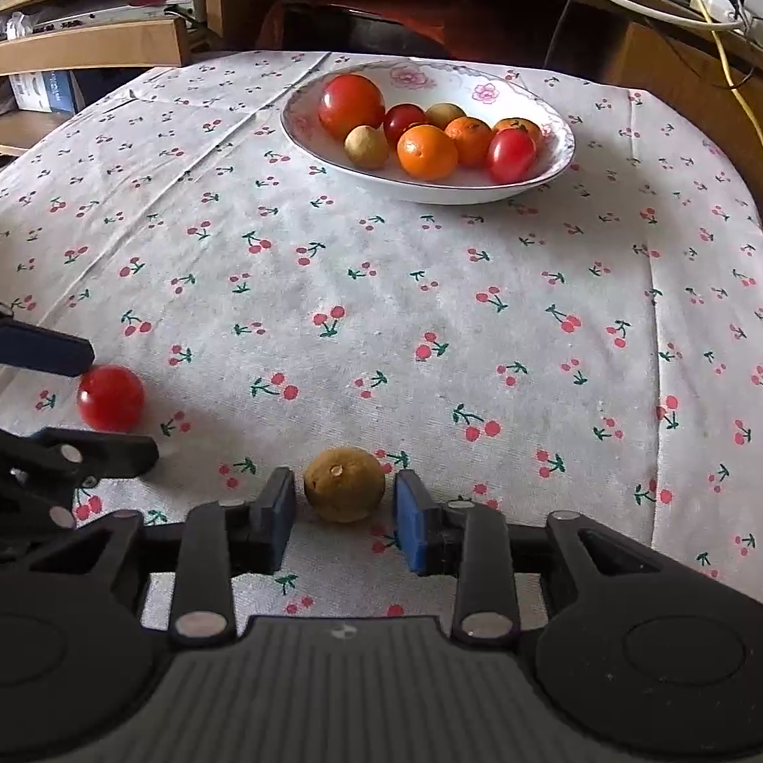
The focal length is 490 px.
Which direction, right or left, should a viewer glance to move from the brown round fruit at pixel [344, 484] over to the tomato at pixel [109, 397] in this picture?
left
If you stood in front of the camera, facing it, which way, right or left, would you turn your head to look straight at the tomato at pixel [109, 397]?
right
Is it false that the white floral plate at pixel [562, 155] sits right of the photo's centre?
no
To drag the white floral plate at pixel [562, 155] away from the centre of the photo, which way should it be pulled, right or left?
right
